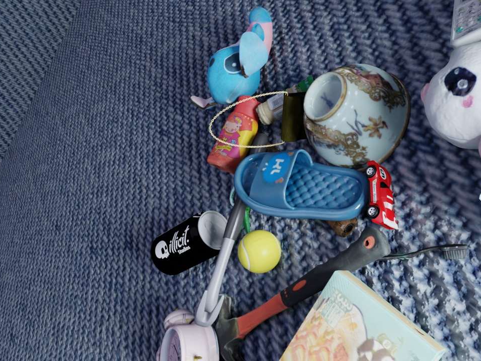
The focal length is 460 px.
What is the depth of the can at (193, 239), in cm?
81.9
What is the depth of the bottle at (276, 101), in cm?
75.7
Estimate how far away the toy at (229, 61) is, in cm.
86.2
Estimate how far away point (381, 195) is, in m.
0.577
